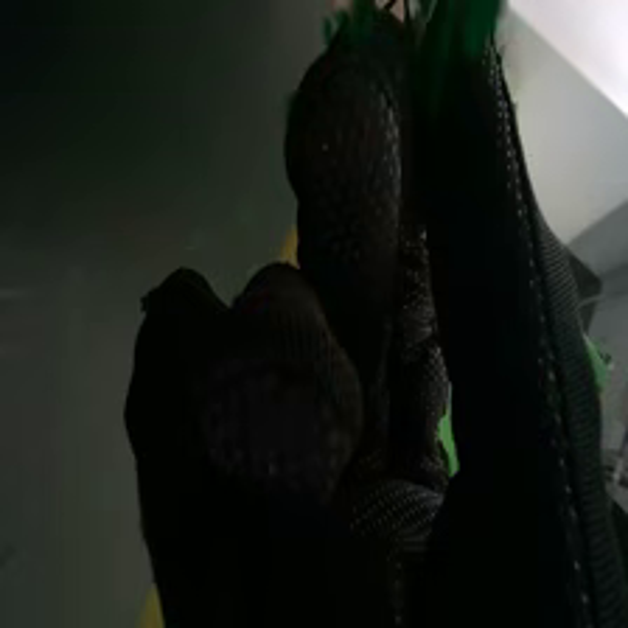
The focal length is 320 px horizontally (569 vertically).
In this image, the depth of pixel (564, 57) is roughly 2.11 m.
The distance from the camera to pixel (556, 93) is 2.14 m.
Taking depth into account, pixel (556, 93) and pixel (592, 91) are 0.21 m apart.
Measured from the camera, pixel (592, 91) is 2.09 m away.
